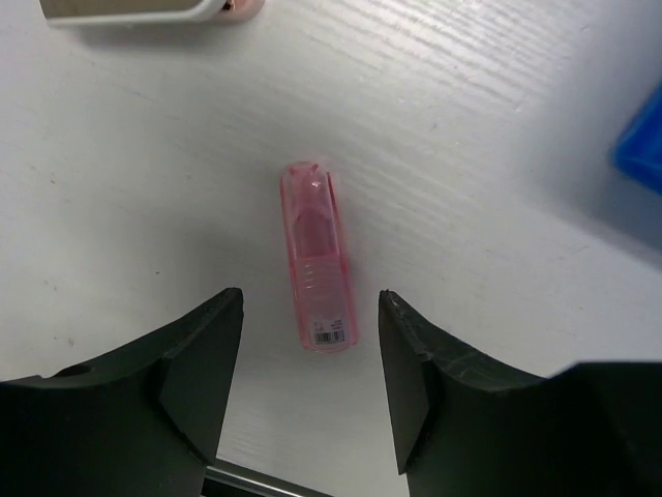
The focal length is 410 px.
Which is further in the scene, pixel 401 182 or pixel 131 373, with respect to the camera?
pixel 401 182

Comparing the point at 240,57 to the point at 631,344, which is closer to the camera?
the point at 240,57

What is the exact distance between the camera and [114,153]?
0.539 ft

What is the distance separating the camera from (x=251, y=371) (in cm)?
20.7

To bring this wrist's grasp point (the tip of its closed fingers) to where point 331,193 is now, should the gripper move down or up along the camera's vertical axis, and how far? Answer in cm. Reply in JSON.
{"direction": "up", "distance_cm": 4.1}

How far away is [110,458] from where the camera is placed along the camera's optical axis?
0.207ft

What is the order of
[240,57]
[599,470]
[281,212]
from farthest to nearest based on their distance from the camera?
[281,212] → [240,57] → [599,470]

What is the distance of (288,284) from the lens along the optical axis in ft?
0.61

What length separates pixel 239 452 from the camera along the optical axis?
0.23 metres

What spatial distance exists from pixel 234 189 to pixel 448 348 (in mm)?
112

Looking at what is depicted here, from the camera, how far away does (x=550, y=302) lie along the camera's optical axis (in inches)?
7.26

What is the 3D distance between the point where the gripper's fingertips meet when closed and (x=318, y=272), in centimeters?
2.3

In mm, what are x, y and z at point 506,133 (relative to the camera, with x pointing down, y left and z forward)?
(-46, -71, 155)

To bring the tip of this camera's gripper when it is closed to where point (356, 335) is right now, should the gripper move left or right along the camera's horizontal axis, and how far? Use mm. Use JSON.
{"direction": "right", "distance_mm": 21}

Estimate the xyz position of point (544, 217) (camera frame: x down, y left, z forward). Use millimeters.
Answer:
(-14, -92, 168)

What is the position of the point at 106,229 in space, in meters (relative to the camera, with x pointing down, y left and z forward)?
(-0.010, 0.096, 0.178)

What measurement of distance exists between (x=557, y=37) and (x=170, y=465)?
6.91 inches

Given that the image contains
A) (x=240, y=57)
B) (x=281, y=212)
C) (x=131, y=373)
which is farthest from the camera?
(x=281, y=212)

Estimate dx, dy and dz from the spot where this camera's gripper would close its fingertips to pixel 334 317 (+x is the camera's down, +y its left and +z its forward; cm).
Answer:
(1.2, -1.0, 2.8)

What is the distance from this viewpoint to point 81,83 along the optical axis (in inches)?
6.06

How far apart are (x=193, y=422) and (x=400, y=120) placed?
12.4cm

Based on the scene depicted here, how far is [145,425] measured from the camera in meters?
0.07

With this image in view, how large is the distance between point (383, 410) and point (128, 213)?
15.8cm

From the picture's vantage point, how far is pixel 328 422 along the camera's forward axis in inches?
8.63

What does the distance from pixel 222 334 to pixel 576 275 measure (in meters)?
0.15

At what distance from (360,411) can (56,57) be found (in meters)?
0.21

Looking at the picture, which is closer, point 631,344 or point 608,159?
point 608,159
